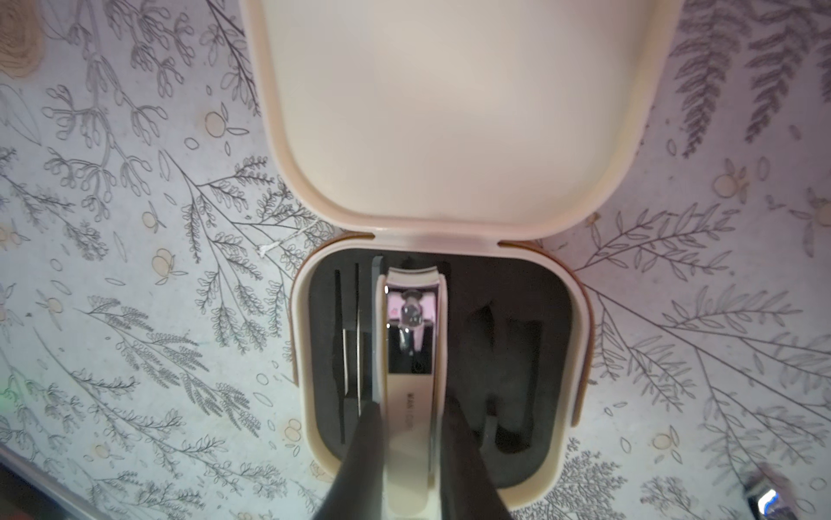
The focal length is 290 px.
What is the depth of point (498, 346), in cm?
11.1
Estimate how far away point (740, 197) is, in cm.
9.9
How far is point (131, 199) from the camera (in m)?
0.133
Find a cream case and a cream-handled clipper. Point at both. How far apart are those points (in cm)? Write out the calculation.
Cream case: pixel (454, 120), depth ≈ 7.2 cm
Cream-handled clipper: pixel (411, 293), depth ≈ 8.1 cm
Difference across the image ≈ 4.2 cm
Depth difference = 8.1 − 7.2 = 0.9 cm
Total distance = √(difference across the image² + depth difference²) = √(4.2² + 0.9²) = 4.3 cm
